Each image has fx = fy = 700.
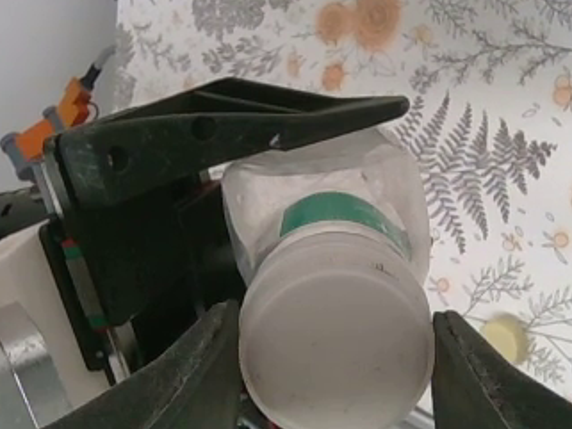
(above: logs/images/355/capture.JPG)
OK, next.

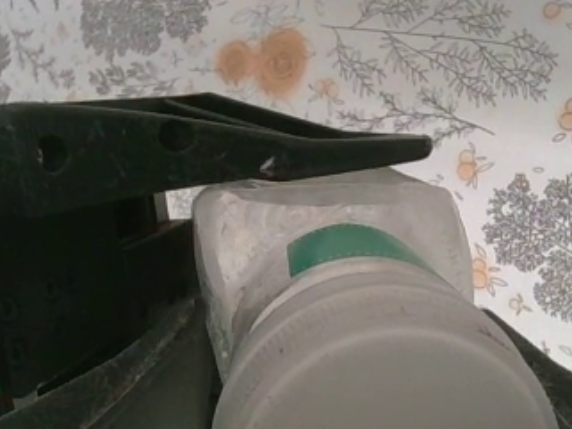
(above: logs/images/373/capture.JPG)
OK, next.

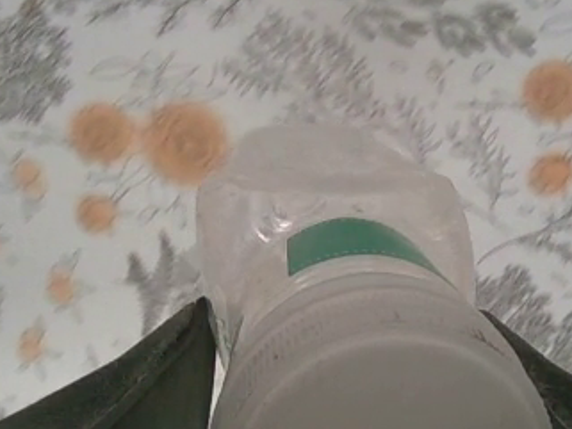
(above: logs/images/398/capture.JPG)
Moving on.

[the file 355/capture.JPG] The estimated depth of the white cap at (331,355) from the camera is 13.7 cm.
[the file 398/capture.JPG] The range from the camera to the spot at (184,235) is 34.9 cm.
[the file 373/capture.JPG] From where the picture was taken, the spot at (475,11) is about 37.8 cm away.
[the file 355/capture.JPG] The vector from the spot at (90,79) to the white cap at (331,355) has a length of 74.6 cm.
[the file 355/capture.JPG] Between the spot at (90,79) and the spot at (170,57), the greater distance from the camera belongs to the spot at (90,79).
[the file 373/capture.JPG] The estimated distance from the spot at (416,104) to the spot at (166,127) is 26.0 cm.
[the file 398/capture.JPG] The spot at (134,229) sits 35.1 cm from the camera.
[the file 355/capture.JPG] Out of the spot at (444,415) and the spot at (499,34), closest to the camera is the spot at (444,415).
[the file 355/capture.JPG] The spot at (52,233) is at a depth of 21.7 cm.
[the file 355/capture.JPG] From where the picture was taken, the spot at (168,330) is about 25.2 cm away.
